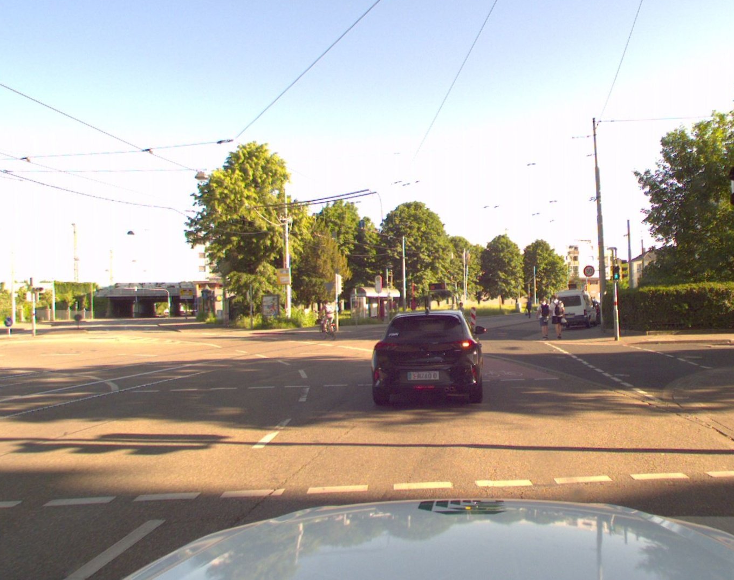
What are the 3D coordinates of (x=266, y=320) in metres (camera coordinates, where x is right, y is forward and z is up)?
(-7.40, 42.12, -2.33)

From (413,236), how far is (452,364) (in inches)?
2023

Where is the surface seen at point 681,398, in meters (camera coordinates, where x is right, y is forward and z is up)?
(4.84, 7.34, -1.65)

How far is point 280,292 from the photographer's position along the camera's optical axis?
46250 mm

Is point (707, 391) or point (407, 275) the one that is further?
point (407, 275)

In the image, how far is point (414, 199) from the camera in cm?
6176

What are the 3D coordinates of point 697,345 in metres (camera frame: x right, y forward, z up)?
(10.71, 15.43, -1.76)

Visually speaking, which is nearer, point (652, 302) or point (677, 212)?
point (652, 302)

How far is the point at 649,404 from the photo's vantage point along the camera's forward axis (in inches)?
274

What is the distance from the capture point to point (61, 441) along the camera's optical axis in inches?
262

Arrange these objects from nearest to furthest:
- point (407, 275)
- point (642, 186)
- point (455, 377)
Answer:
1. point (455, 377)
2. point (642, 186)
3. point (407, 275)

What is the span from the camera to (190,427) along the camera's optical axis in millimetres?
7104

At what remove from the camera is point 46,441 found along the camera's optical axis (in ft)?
22.1

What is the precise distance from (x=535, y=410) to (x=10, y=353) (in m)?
21.4

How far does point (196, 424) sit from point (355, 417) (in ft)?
6.67

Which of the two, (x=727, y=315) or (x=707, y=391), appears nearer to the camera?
(x=707, y=391)

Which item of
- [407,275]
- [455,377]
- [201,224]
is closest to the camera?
[455,377]

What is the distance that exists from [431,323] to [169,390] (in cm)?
549

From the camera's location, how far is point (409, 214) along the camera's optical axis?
59327 millimetres

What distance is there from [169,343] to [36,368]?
9519 millimetres

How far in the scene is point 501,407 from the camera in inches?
284

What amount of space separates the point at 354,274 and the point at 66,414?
5384 centimetres

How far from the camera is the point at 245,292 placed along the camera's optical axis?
46.5 meters
